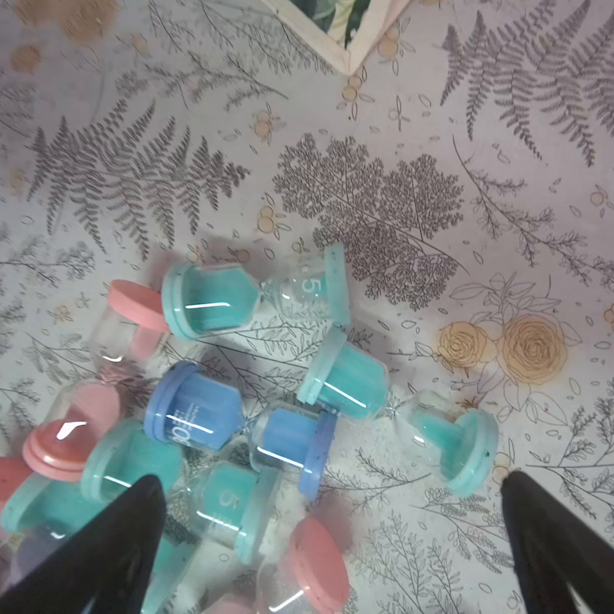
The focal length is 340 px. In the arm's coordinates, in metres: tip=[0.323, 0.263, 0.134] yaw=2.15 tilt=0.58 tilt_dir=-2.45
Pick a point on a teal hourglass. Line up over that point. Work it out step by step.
Teal hourglass: at (351, 382)
Where the gripper would land: (345, 422)
Error right in the image ≈ 0.004 m
Error up in the image ≈ 0.020 m
Image right, in the arm's axes = (cos(yaw), sin(yaw)) = (cos(2.15), sin(2.15)) = (-0.547, 0.837)
Image up, in the arm's axes = (-sin(yaw), cos(yaw)) = (-0.837, -0.547)
Move = error right × image right + error up × image up = 0.004 × (-0.547, 0.837) + 0.020 × (-0.837, -0.547) = (-0.019, -0.008) m
Goal = tip + move = (0.323, 0.263) + (-0.019, -0.008) = (0.304, 0.255) m
Distance to move = √((-0.019)² + (-0.008)²) = 0.021 m
Already lined up (within 0.02 m)? 0.021 ≥ 0.02, so no
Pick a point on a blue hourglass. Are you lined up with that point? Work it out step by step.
Blue hourglass: at (239, 420)
Where the gripper would land: (345, 422)
Error right in the image ≈ -0.062 m
Error up in the image ≈ -0.003 m
Image right, in the arm's axes = (cos(yaw), sin(yaw)) = (cos(2.15), sin(2.15)) = (-0.547, 0.837)
Image up, in the arm's axes = (-sin(yaw), cos(yaw)) = (-0.837, -0.547)
Move = error right × image right + error up × image up = -0.062 × (-0.547, 0.837) + (-0.003) × (-0.837, -0.547) = (0.036, -0.050) m
Goal = tip + move = (0.323, 0.263) + (0.036, -0.050) = (0.359, 0.213) m
Distance to move = √(0.036² + (-0.050)²) = 0.062 m
Lined up (within 0.02 m)? 0.062 ≥ 0.02, so no
